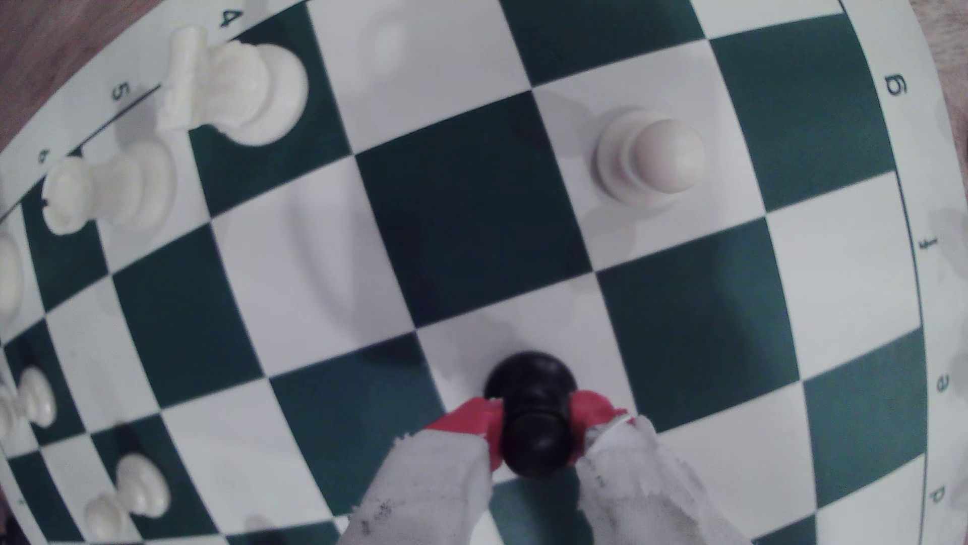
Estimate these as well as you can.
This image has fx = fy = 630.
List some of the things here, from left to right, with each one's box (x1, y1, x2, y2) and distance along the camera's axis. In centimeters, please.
- green and white chessboard: [0, 0, 968, 545]; 12.4 cm
- white chess pawn: [41, 141, 176, 235]; 10.9 cm
- white chess pawn: [85, 453, 171, 540]; 12.9 cm
- white chess pawn: [158, 26, 309, 146]; 10.1 cm
- white chess pawn: [595, 110, 706, 208]; 8.7 cm

